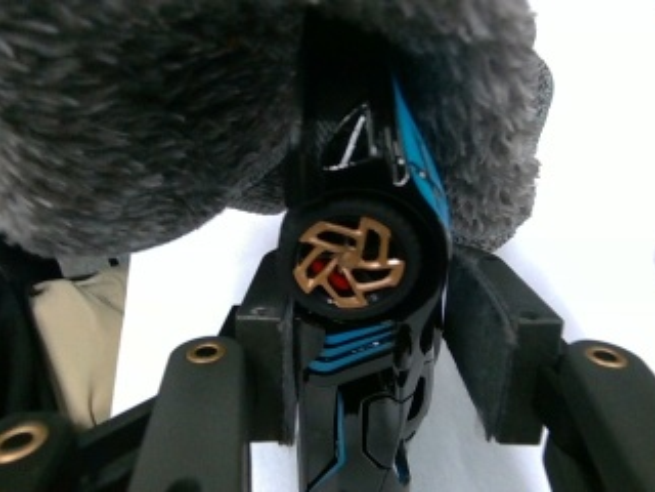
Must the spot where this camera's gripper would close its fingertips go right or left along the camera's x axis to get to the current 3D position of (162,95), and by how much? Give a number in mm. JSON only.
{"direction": "left", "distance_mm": 37}

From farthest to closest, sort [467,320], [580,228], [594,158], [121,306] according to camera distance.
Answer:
[121,306]
[594,158]
[580,228]
[467,320]

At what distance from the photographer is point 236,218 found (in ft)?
0.82

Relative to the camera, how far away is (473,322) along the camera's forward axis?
83 millimetres

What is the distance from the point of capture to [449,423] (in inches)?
6.93

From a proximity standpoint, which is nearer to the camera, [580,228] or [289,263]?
[289,263]

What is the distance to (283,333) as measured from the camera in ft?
0.24

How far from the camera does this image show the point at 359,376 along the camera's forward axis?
8.6 cm

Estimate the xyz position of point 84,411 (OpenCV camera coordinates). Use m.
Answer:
(-0.155, 0.105, 0.284)

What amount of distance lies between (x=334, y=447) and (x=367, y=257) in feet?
0.14

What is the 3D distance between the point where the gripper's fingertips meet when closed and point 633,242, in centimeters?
20.0

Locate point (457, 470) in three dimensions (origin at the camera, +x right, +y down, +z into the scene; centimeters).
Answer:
(4.9, 8.4, 16.5)

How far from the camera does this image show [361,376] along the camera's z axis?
3.37 inches

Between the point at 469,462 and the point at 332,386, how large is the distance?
111mm

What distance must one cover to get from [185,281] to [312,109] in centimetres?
17.1

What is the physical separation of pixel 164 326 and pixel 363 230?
0.16 m

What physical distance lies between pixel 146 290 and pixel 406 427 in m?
0.16

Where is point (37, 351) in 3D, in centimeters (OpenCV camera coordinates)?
(-19.2, 7.0, 29.6)

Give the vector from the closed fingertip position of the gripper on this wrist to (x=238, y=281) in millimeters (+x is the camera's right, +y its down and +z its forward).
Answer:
(-54, 11, 110)

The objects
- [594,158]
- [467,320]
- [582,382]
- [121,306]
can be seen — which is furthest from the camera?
[121,306]

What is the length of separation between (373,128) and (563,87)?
34.2 cm

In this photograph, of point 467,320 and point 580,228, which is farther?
point 580,228

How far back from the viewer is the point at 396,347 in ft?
0.28

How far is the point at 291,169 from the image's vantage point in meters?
0.07

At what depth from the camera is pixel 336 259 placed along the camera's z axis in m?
0.08

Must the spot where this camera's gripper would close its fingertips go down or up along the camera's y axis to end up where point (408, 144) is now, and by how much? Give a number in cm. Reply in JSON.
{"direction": "up", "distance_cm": 2.3}

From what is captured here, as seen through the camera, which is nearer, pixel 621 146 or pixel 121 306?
pixel 621 146
